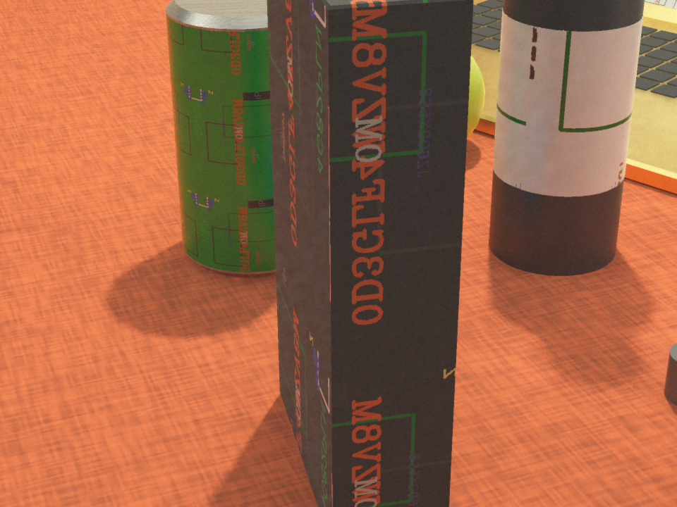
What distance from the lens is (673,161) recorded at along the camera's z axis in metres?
0.637

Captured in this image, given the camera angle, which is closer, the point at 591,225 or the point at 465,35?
the point at 465,35

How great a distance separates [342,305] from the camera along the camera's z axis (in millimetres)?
347

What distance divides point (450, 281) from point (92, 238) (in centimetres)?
28.1

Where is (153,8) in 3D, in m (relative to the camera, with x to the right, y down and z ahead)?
(-0.143, -0.189, 0.934)

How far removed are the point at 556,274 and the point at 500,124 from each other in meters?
0.073

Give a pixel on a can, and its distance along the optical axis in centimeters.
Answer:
(223, 133), 51.6 centimeters

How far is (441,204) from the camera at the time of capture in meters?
0.340

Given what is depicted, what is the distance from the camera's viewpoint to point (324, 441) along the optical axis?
0.381 m

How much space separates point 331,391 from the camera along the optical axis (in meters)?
0.361

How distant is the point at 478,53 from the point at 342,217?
0.487 metres

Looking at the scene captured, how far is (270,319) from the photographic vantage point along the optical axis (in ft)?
1.705

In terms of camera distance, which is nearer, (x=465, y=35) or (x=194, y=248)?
(x=465, y=35)

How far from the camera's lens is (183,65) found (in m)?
0.512

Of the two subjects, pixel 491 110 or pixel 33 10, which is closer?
pixel 491 110

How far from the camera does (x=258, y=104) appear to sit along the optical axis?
510 mm

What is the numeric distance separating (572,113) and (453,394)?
188 millimetres

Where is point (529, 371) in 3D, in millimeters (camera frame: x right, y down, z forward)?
(76, 47, 483)
